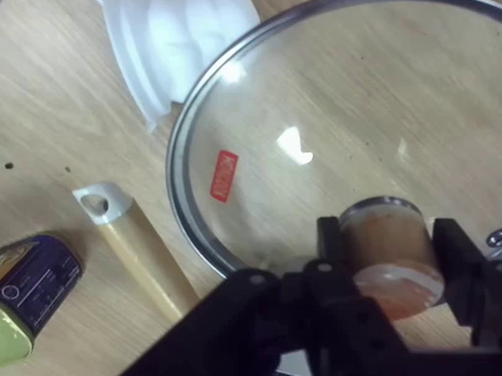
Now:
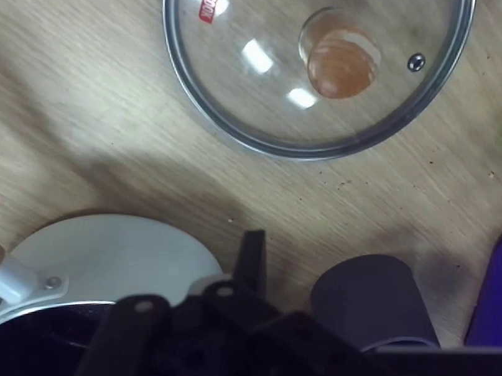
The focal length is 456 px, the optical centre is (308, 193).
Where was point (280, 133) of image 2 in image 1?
hidden
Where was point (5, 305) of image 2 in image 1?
hidden
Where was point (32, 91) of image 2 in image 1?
[244, 193]
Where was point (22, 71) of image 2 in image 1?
[241, 179]
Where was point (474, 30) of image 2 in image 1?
out of view
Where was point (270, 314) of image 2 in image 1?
on the gripper
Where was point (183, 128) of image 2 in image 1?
hidden
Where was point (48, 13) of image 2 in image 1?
[270, 141]
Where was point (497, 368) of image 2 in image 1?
on the gripper
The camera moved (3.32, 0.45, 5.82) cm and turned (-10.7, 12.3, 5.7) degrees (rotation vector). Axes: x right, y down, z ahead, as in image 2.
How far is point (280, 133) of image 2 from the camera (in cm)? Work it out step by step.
Match in image 1: hidden, so can't triangulate
Estimated depth ≈ 29.5 cm
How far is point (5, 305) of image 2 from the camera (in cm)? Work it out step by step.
Match in image 1: hidden, so can't triangulate
Estimated depth ≈ 24.4 cm
